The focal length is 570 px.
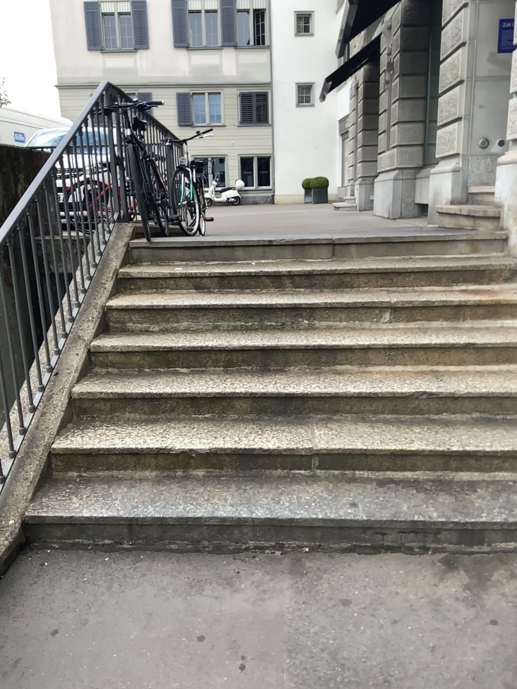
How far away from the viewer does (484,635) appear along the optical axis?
79.4 inches

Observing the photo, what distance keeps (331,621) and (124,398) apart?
1.62m

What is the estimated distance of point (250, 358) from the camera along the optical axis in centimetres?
337

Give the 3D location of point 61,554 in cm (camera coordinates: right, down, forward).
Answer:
(-86, 96, 252)

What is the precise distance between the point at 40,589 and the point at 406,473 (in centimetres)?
168

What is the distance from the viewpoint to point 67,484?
274 cm

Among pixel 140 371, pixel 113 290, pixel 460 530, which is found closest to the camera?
pixel 460 530

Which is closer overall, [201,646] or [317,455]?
[201,646]

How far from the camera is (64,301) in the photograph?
348 cm

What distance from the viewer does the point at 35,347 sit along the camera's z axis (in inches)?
120

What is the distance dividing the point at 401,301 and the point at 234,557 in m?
1.96

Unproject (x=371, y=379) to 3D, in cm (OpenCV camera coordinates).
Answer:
(63, 23, 313)

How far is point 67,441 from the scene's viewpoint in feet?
9.46

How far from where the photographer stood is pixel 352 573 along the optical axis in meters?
2.36

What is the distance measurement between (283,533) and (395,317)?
1600 mm

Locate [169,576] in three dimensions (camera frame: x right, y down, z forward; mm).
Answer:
(-366, 999, 2387)

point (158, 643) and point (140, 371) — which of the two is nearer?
point (158, 643)

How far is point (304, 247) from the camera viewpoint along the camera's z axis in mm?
4105

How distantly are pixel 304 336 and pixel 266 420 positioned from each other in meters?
0.65

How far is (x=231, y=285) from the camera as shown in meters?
3.93

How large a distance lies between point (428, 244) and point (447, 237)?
0.57 ft

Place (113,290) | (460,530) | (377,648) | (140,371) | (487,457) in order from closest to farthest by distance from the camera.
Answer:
1. (377,648)
2. (460,530)
3. (487,457)
4. (140,371)
5. (113,290)

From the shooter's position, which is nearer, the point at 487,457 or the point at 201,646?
the point at 201,646
